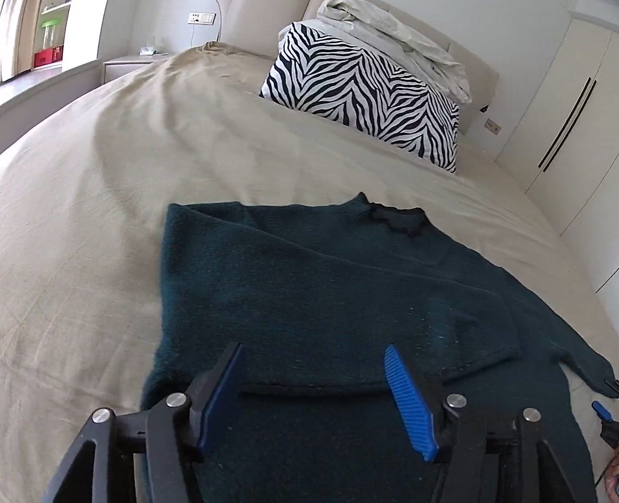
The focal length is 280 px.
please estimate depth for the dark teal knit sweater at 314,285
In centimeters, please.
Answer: I'd estimate 22.6 centimeters.
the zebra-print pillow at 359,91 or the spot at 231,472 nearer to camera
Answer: The closer one is the spot at 231,472.
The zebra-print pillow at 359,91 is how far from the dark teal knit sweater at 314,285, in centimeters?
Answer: approx 62.3 centimeters
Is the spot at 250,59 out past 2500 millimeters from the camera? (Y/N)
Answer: N.
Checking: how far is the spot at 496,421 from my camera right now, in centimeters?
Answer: The spot at 496,421 sits about 5.8 centimeters away.
